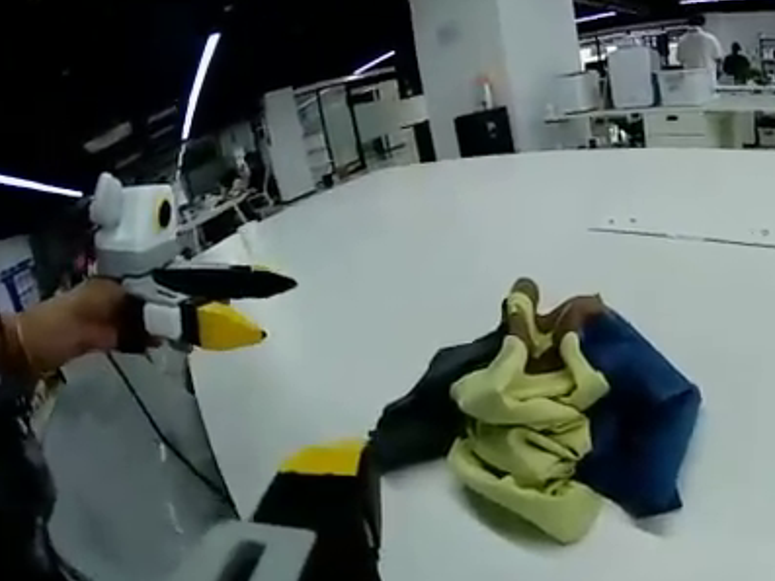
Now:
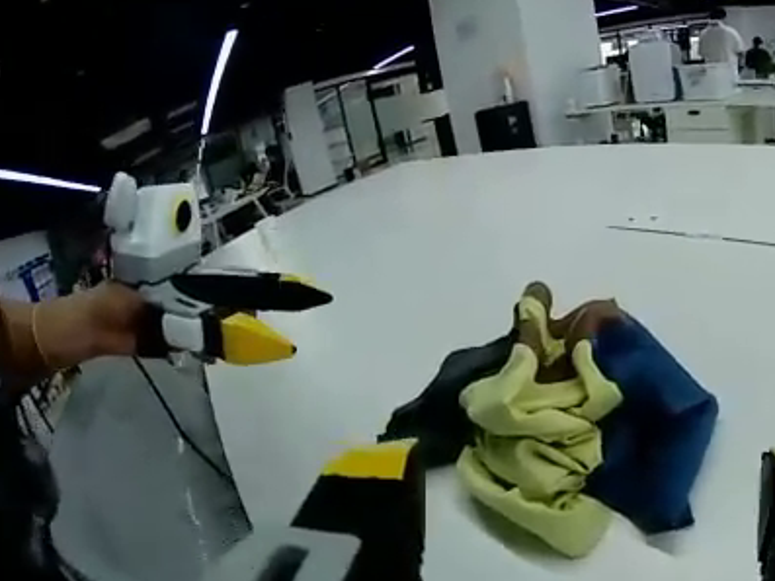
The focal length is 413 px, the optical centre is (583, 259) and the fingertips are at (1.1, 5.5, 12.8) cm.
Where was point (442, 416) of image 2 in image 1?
[432, 410]
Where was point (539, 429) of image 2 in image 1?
[530, 418]
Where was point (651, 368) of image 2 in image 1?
[637, 359]
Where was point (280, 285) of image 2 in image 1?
[251, 275]
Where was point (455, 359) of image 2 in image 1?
[444, 356]
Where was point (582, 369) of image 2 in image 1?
[570, 360]
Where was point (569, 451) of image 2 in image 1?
[558, 438]
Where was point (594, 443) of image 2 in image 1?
[583, 431]
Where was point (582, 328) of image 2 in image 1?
[568, 322]
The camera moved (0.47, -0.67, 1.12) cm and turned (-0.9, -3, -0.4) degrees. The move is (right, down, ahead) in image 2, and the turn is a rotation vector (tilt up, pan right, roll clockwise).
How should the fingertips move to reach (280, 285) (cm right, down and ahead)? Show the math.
Match in image 1: (251, 275)
Lens distortion: too large to triangulate
Estimated depth ≈ 22.6 cm
Right of the camera ≈ -20.7 cm
Down from the camera ≈ 1.7 cm
Offset = (right, down, depth) − fingertips = (-20.7, 1.7, 22.6) − (1.1, 5.5, 12.8) = (-21.8, -3.8, 9.8) cm
Would the fingertips close on that exact spot? no
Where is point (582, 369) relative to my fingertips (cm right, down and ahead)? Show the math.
Match in image 1: (570, 360)
Lens distortion: small
Corrected for the turn = (570, 360) rotated by (0.9, 3, 0.4) degrees = (591, 353)
Parallax in y = 353 − 369 = -16 px
Pixels from centre = 353 − 259 = 94 px
Depth = (focal length × move down − pixels from centre × move ahead) / parallax = (413 × (-0.67) − 94 × 1.12) / (-16) = (-276.71 − 105.28) / (-16) = -381.99 / (-16) = 23.9 cm
Right of the camera = (x − centre x) × depth / focal length = (582 − 583) × 23.9 / 413 = -0.1 cm
Down from the camera = (y − centre y) × depth / focal length = (369 − 259) × 23.9 / 413 = 6.4 cm
Offset = (right, down, depth) − fingertips = (-0.1, 6.4, 23.9) − (1.1, 5.5, 12.8) = (-1.2, 0.9, 11.1) cm
Would the fingertips close on that exact spot? no
